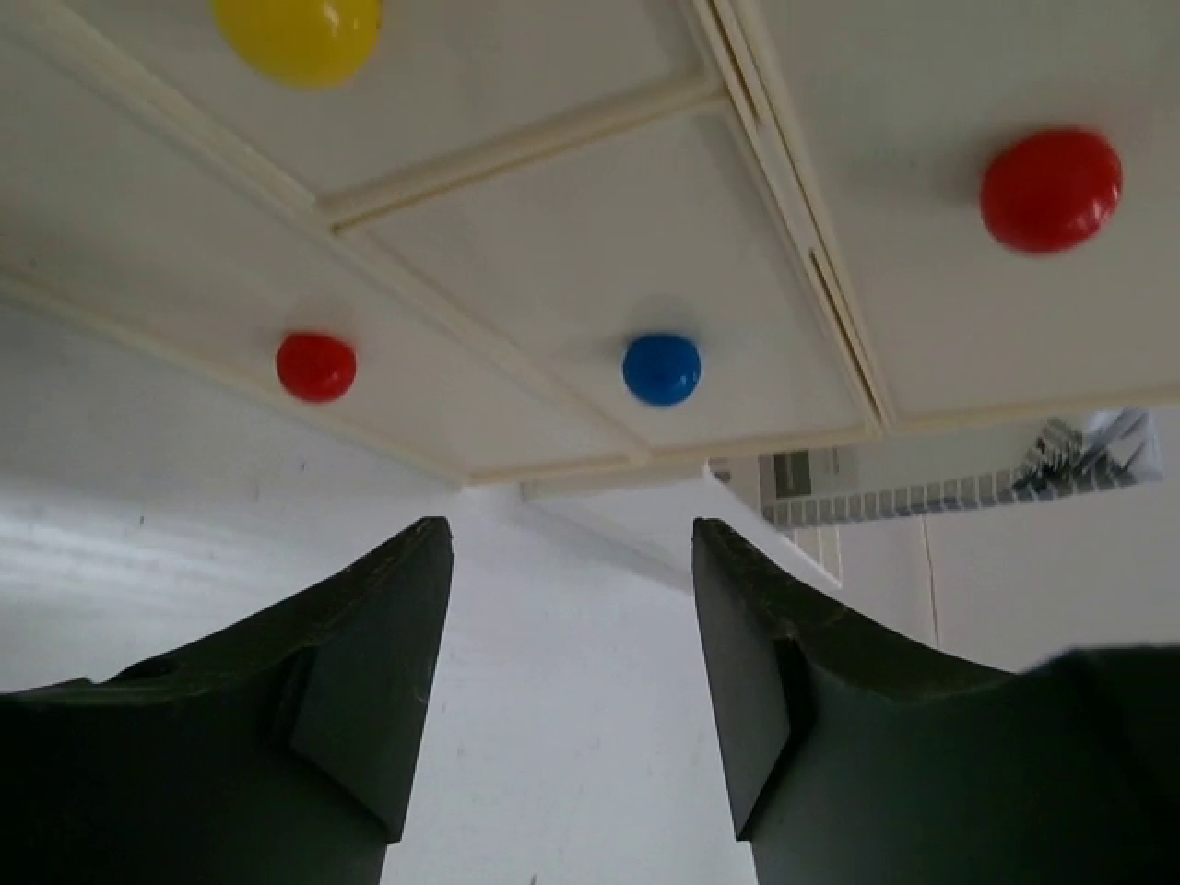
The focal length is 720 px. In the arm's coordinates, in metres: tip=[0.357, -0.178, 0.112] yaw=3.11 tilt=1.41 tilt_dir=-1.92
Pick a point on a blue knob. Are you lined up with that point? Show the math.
Blue knob: pixel (659, 367)
Going straight down, the gripper lands at: (230, 571)
Gap right in the image: about 0.019 m
Gap up in the image: about 0.042 m
Image right, in the arm's axes = (cos(yaw), sin(yaw)) = (cos(3.11), sin(3.11)) = (-1.000, 0.032)
Image up, in the arm's axes = (-sin(yaw), cos(yaw)) = (-0.032, -1.000)
Move = gap right * image right + gap up * image up = 0.019 * (-1.000, 0.032) + 0.042 * (-0.032, -1.000) = (-0.020, -0.041) m
New position = tip + move = (0.357, -0.178) + (-0.020, -0.041) = (0.337, -0.219) m
Distance to move = sqrt((-0.020)^2 + (-0.041)^2) = 0.046 m
Lined up (within 0.02 m)? 0.046 >= 0.02, so no
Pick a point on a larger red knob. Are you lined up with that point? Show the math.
Larger red knob: pixel (1048, 188)
Going straight down, the gripper lands at: (230, 571)
Gap right in the image: about -0.016 m, after correcting for the viewing angle (in raw pixels, the point is right of the landing spot)
Gap up in the image: about 0.040 m
Image right, in the arm's axes = (cos(yaw), sin(yaw)) = (cos(3.11), sin(3.11)) = (-1.000, 0.032)
Image up, in the arm's axes = (-sin(yaw), cos(yaw)) = (-0.032, -1.000)
Move = gap right * image right + gap up * image up = -0.016 * (-1.000, 0.032) + 0.040 * (-0.032, -1.000) = (0.015, -0.041) m
New position = tip + move = (0.357, -0.178) + (0.015, -0.041) = (0.372, -0.219) m
Distance to move = sqrt(0.015^2 + (-0.041)^2) = 0.044 m
Lined up (within 0.02 m)? 0.044 >= 0.02, so no
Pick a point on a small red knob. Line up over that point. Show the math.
Small red knob: pixel (316, 364)
Going straight down, the gripper lands at: (230, 571)
Gap right in the image: about -0.016 m, after correcting for the viewing angle (in raw pixels, the point is right of the landing spot)
Gap up in the image: about 0.046 m
Image right, in the arm's axes = (cos(yaw), sin(yaw)) = (cos(3.11), sin(3.11)) = (-1.000, 0.032)
Image up, in the arm's axes = (-sin(yaw), cos(yaw)) = (-0.032, -1.000)
Move = gap right * image right + gap up * image up = -0.016 * (-1.000, 0.032) + 0.046 * (-0.032, -1.000) = (0.015, -0.047) m
New position = tip + move = (0.357, -0.178) + (0.015, -0.047) = (0.372, -0.225) m
Distance to move = sqrt(0.015^2 + (-0.047)^2) = 0.049 m
Already lined up (within 0.02 m)? 0.049 >= 0.02, so no
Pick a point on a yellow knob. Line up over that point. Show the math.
Yellow knob: pixel (299, 34)
Going straight down, the gripper lands at: (230, 571)
Gap right in the image: about -0.088 m, after correcting for the viewing angle (in raw pixels, the point is right of the landing spot)
Gap up in the image: about 0.039 m
Image right, in the arm's axes = (cos(yaw), sin(yaw)) = (cos(3.11), sin(3.11)) = (-1.000, 0.032)
Image up, in the arm's axes = (-sin(yaw), cos(yaw)) = (-0.032, -1.000)
Move = gap right * image right + gap up * image up = -0.088 * (-1.000, 0.032) + 0.039 * (-0.032, -1.000) = (0.087, -0.042) m
New position = tip + move = (0.357, -0.178) + (0.087, -0.042) = (0.444, -0.220) m
Distance to move = sqrt(0.087^2 + (-0.042)^2) = 0.097 m
Already lined up (within 0.02 m)? 0.097 >= 0.02, so no
